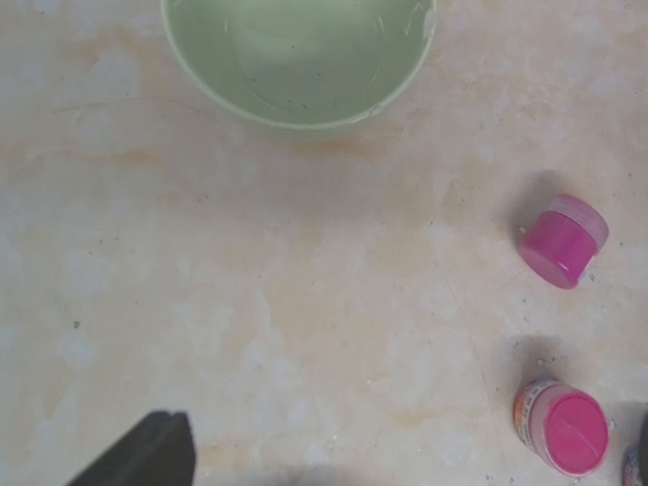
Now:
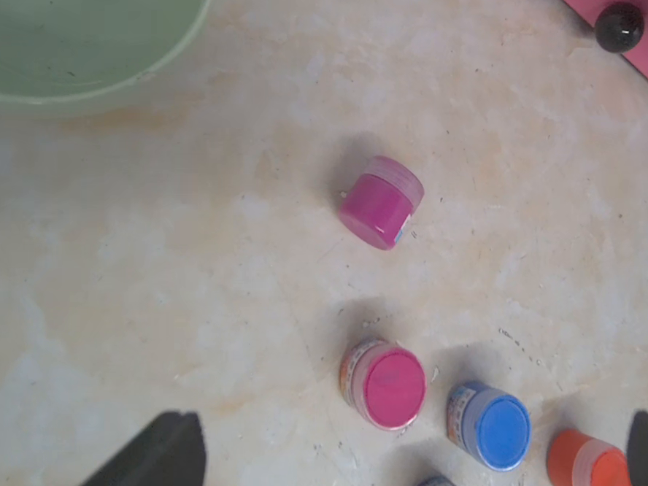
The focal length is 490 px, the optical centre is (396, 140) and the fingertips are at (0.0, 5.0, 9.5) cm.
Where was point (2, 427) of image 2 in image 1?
[235, 399]
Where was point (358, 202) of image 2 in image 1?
[541, 238]
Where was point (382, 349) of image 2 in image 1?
[562, 390]
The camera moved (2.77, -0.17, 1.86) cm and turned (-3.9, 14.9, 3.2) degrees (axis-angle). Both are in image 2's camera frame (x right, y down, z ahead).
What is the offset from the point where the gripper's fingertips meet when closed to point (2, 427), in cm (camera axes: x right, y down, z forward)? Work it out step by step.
Match in image 1: (235, 399)
Lens distortion: small
Corrected for the turn = (235, 399) rotated by (3.9, -14.9, -3.2) degrees = (102, 400)
Parallax in x = 102 − 2 = 100 px
Pixels from centre = 102 − 396 = -294 px
Depth = (focal length × move right − pixels from centre × move ahead) ÷ parallax = (490 × 2.77 − (-294) × 1.86) ÷ 100 = (1357.3 − (-546.84)) ÷ 100 = 1904.14 ÷ 100 = 19.0 cm
Right of the camera ≈ -15.4 cm
Down from the camera ≈ 10.4 cm
Offset = (right, down, depth) − fingertips = (-15.4, 10.4, 19.0) − (0.0, 5.0, 9.5) = (-15.4, 5.4, 9.5) cm
Would the fingertips close on that exact spot? no
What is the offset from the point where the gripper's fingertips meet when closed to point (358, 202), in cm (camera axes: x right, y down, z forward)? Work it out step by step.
Match in image 1: (541, 238)
Lens distortion: small
Corrected for the turn = (541, 238) rotated by (3.9, -14.9, -3.2) degrees = (413, 196)
Parallax in x = 413 − 358 = 55 px
Pixels from centre = 413 − 396 = 17 px
Depth = (focal length × move right − pixels from centre × move ahead) ÷ parallax = (490 × 2.77 − 17 × 1.86) ÷ 55 = (1357.3 − 31.62) ÷ 55 = 1325.68 ÷ 55 = 24.1 cm
Right of the camera ≈ -1.9 cm
Down from the camera ≈ 2.8 cm
Offset = (right, down, depth) − fingertips = (-1.9, 2.8, 24.1) − (0.0, 5.0, 9.5) = (-1.9, -2.2, 14.6) cm
Would the fingertips close on that exact spot? no
